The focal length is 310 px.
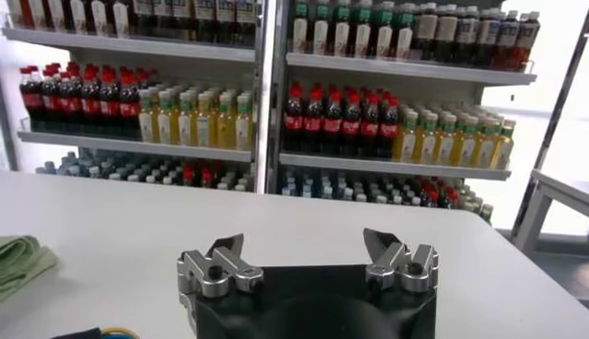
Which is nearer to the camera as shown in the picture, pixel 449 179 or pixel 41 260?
pixel 41 260

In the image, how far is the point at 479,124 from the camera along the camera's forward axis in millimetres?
1122

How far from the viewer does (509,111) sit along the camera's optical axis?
1653 millimetres

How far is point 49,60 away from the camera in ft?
5.405

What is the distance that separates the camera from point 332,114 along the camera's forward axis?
43.75 inches

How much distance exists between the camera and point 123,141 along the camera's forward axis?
1.128 m

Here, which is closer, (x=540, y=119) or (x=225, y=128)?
(x=225, y=128)

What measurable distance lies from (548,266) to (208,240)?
7.316ft

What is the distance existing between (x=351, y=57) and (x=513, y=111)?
1.153 metres

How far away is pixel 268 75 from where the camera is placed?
0.947 meters

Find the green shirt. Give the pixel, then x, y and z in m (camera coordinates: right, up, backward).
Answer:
(20, 259), at (-0.340, -0.105, -0.371)

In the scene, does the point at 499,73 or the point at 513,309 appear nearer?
the point at 513,309

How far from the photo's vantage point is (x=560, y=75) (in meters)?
1.598

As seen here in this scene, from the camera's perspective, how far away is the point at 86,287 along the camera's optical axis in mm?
353

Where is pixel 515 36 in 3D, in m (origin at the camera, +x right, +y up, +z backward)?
(0.749, 0.470, -1.040)

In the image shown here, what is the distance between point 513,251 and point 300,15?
36.48 inches

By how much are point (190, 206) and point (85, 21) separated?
942 mm

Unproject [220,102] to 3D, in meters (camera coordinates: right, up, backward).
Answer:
(-0.283, 0.256, -1.110)
